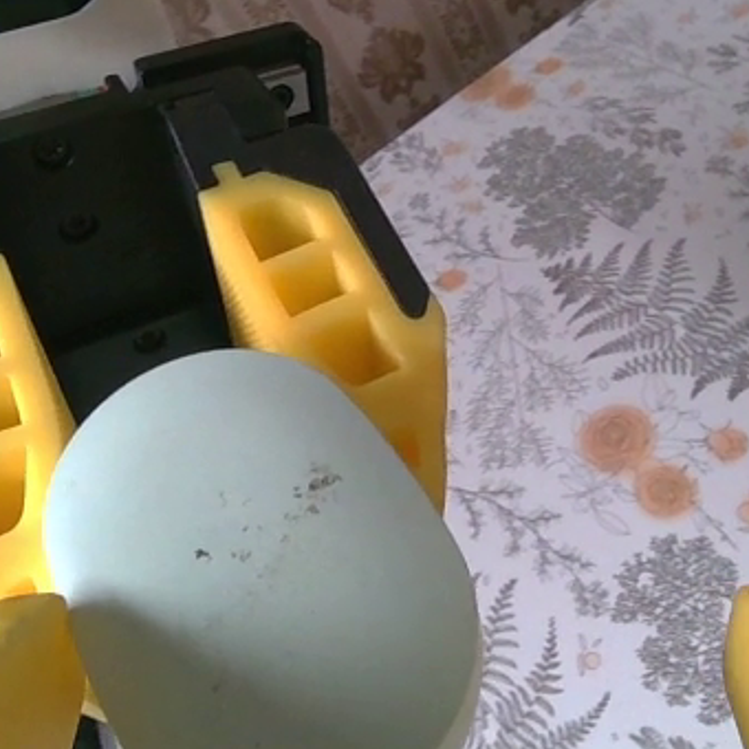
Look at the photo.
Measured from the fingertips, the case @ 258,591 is 17 mm away.
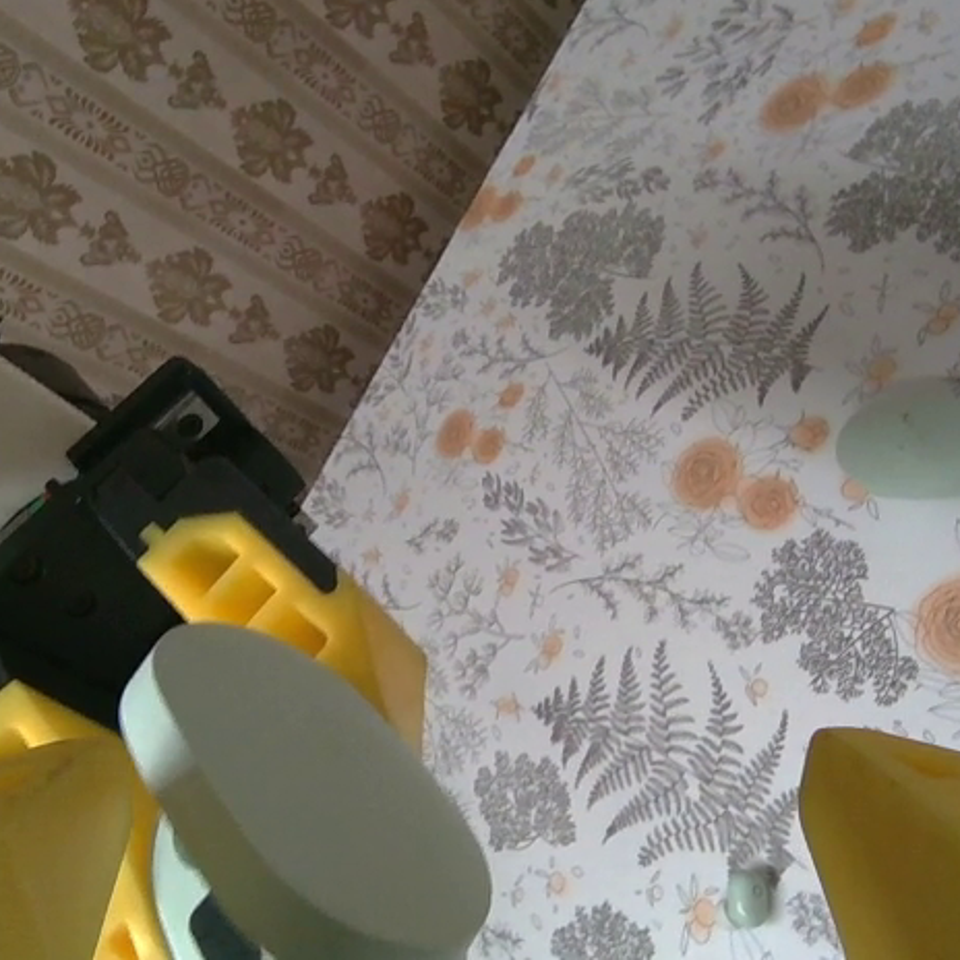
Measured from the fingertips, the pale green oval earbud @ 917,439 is 309 mm away.
